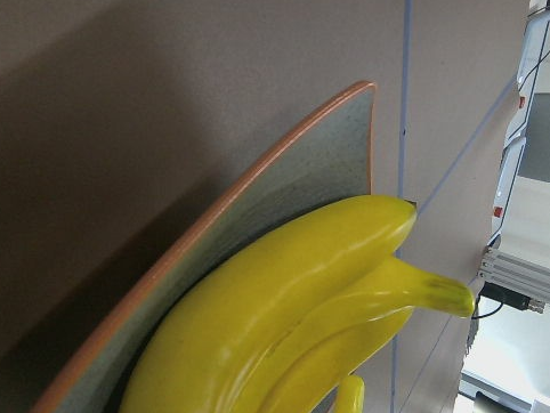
So which is further, pixel (138, 194) or pixel (307, 402)? Reply in plain English.
Pixel (307, 402) sits farther back.
how far is pixel (94, 298) from pixel (124, 126) in real life
I need it in centimetres. Reply in plain English.
Roughly 7.4 centimetres in a straight line.
distance from camera to pixel (49, 343)? I need it in centimetres. Reply in plain English.
21.4 centimetres, roughly.
Judging from the image, how far is pixel (138, 194) from pixel (49, 343)? I need it in centimetres. Reply in plain English.
About 6.9 centimetres, straight-line.
